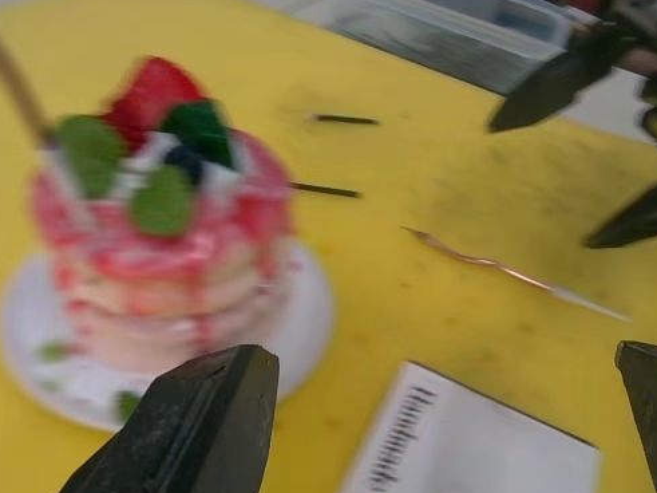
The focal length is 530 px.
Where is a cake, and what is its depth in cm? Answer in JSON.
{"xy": [161, 204], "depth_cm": 14.8}
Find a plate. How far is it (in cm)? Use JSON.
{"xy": [78, 387], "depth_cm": 16.8}
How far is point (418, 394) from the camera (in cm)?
21.1
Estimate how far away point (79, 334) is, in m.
0.174
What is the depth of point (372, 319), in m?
0.244
